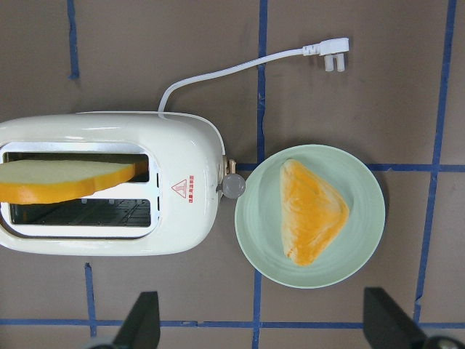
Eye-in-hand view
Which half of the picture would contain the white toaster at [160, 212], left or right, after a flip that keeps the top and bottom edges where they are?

right

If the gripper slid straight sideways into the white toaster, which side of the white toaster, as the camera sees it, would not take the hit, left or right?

left

